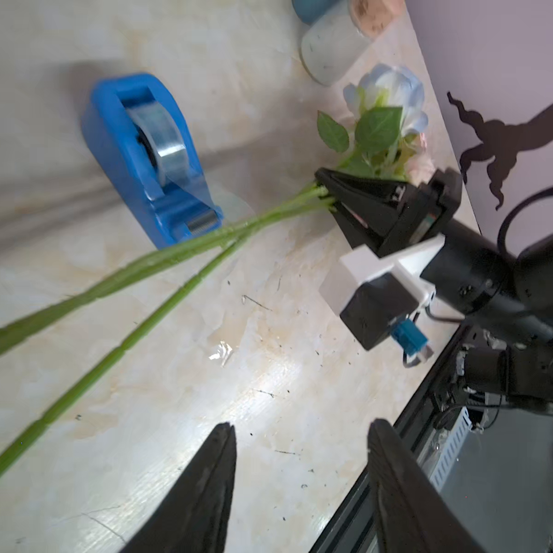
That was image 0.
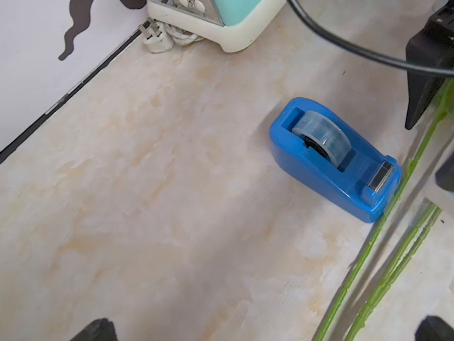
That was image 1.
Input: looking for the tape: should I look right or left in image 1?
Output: right
